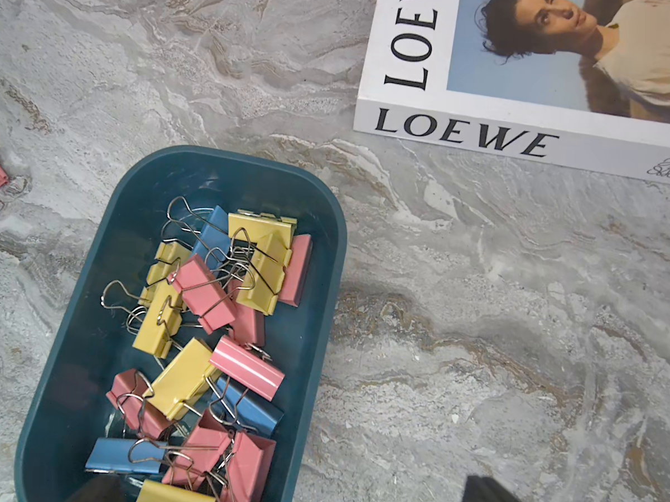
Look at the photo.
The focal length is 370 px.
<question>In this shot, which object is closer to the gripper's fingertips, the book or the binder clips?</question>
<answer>the binder clips</answer>
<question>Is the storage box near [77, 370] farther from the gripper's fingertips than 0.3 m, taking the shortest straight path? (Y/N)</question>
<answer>N</answer>
